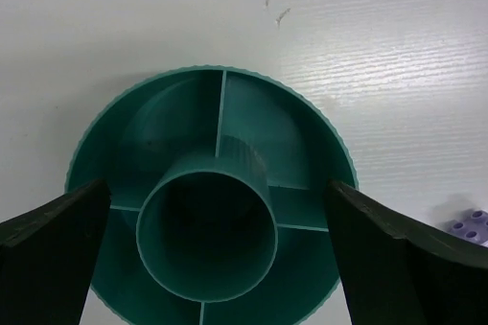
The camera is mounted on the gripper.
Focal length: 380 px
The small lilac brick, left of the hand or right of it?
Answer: right
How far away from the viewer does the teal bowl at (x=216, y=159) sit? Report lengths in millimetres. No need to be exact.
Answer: 171 millimeters
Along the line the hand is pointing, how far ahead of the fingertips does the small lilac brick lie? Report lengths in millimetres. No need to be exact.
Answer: 38 millimeters
